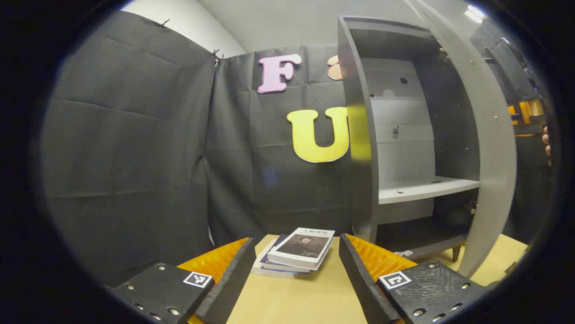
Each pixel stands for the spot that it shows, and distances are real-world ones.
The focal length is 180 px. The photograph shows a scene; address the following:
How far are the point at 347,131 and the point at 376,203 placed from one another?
25.26 inches

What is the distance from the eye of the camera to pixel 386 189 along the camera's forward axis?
52.1cm

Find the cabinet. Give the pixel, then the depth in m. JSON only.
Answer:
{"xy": [385, 139], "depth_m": 0.650}

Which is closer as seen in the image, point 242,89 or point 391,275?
point 391,275

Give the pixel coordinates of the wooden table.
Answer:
(304,313)

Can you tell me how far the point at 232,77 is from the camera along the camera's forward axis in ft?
3.62

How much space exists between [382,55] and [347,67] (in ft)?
1.03

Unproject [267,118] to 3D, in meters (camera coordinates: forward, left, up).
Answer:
(1.043, 0.125, 0.301)

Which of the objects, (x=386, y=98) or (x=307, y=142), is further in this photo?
(x=307, y=142)

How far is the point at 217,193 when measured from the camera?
1.06 meters

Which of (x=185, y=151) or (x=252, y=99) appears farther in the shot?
(x=252, y=99)

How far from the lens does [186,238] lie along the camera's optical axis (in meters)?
0.80

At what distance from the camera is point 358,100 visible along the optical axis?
44.6 centimetres

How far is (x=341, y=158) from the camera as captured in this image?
0.93 metres

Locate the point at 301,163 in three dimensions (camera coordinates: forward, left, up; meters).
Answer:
(0.976, -0.081, -0.007)

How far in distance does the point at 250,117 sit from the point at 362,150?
79.8 cm

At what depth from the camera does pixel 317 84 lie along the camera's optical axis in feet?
3.34

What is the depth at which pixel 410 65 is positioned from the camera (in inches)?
23.81

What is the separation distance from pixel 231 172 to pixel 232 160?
0.09 metres
